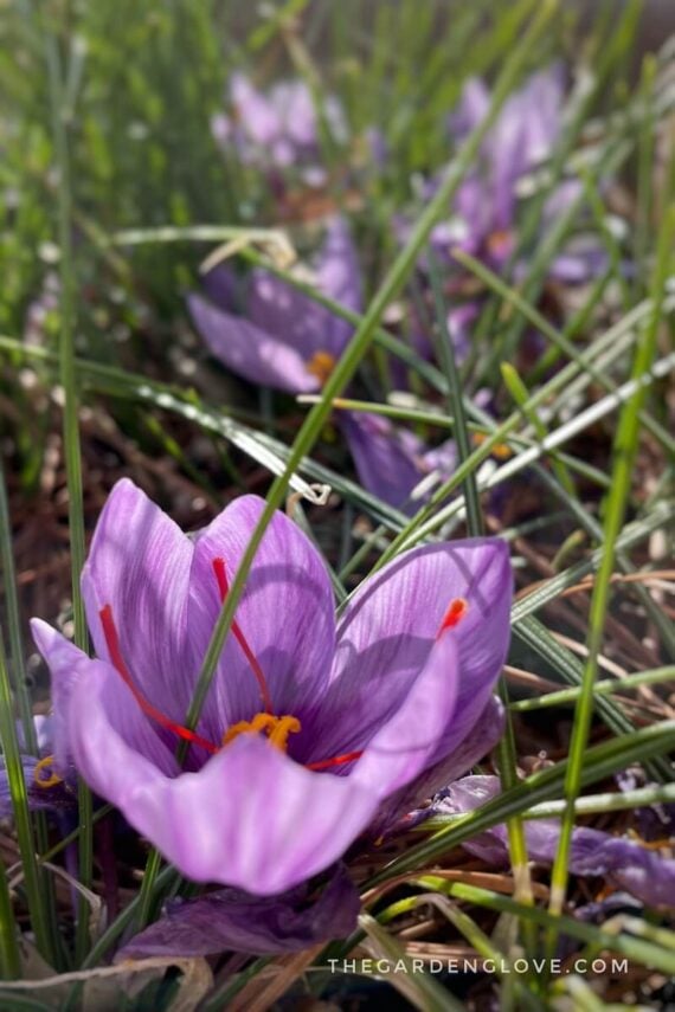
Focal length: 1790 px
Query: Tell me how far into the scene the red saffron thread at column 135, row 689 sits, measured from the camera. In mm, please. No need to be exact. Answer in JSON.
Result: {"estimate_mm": 211}
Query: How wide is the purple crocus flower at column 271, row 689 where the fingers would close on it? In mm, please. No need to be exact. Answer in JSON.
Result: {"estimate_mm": 52}
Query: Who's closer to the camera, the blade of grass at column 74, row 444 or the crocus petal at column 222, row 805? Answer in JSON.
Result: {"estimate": "crocus petal"}
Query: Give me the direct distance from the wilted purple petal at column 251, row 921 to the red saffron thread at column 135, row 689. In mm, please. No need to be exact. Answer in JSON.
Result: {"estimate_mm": 30}
